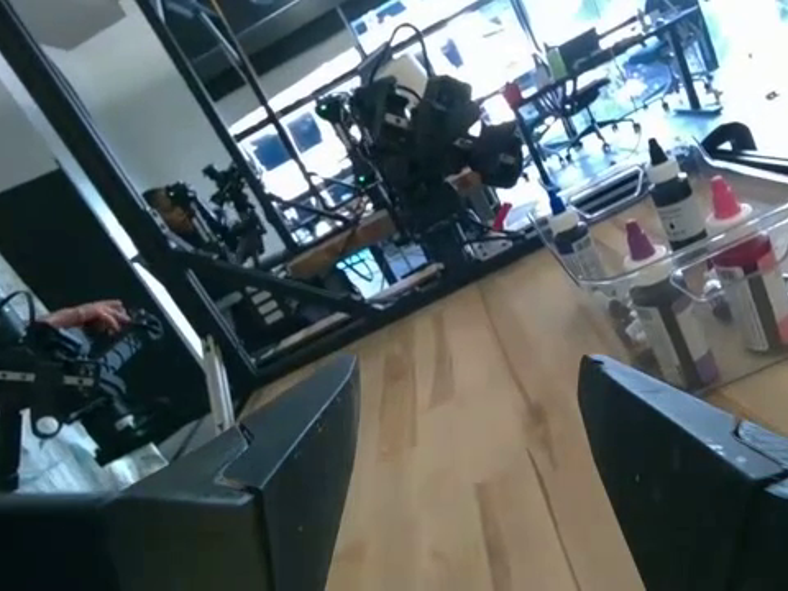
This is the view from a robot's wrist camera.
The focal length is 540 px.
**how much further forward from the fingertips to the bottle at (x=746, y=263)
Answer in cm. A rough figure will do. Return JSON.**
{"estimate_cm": 21}

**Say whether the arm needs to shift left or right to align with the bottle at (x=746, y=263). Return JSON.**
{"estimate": "right"}

